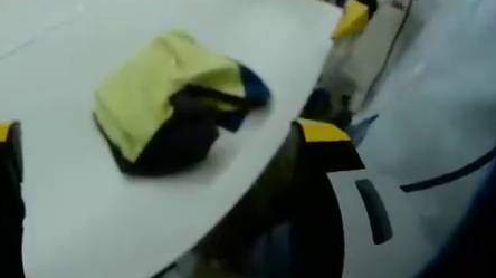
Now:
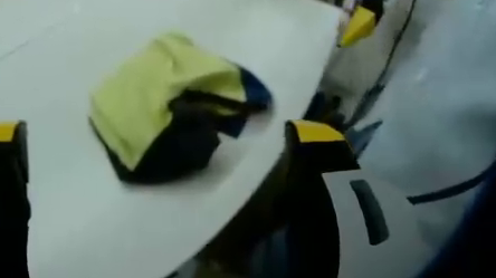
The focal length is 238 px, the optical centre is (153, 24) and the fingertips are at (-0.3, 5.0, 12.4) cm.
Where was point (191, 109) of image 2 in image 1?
[193, 104]
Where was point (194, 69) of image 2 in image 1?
[196, 66]
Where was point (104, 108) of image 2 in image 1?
[108, 103]
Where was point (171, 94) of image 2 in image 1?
[173, 88]
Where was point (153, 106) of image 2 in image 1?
[155, 101]
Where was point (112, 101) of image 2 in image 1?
[116, 96]
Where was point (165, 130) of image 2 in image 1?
[167, 122]
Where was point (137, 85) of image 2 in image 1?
[141, 81]
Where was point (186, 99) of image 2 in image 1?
[188, 95]
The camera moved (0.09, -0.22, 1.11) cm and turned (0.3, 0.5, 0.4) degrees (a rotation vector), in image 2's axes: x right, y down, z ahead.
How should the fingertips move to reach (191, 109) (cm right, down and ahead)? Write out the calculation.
Same point in image 1: (193, 104)
Lens distortion: small
With the camera's turn undone = (193, 104) rotated by (-0.3, -0.5, -0.4) degrees = (191, 105)
Parallax in y = 105 - 109 = -4 px, too small to triangulate
Estimated depth ≈ 27.6 cm
Right of the camera ≈ 4.7 cm
Down from the camera ≈ 10.4 cm
Offset = (right, down, depth) - fingertips = (4.7, 10.4, 27.6) - (-0.3, 5.0, 12.4) = (5.0, 5.4, 15.2) cm
If I closed now, would that point be between the fingertips? no
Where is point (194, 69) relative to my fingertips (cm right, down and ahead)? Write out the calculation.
Same point in image 1: (196, 66)
Lens distortion: small
With the camera's turn undone = (196, 66) rotated by (-0.3, -0.5, -0.4) degrees = (194, 67)
Parallax in y = 67 - 69 = -2 px, too small to triangulate
Estimated depth ≈ 36.8 cm
Right of the camera ≈ 6.6 cm
Down from the camera ≈ 7.2 cm
Offset = (right, down, depth) - fingertips = (6.6, 7.2, 36.8) - (-0.3, 5.0, 12.4) = (6.9, 2.2, 24.4) cm
If I closed now, would that point be between the fingertips? no
